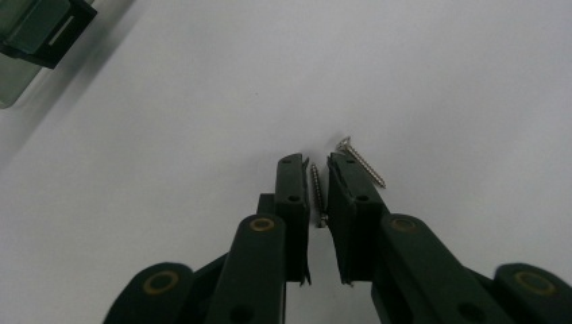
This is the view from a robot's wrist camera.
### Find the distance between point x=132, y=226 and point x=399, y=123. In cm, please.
11.1 cm

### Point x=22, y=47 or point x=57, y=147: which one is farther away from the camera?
Point x=57, y=147

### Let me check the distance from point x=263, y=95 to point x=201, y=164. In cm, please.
3.6 cm

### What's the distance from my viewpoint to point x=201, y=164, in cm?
11.2 cm

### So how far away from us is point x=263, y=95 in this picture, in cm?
11.2 cm

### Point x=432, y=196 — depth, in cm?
11.4 cm

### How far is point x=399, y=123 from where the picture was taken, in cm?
11.3 cm

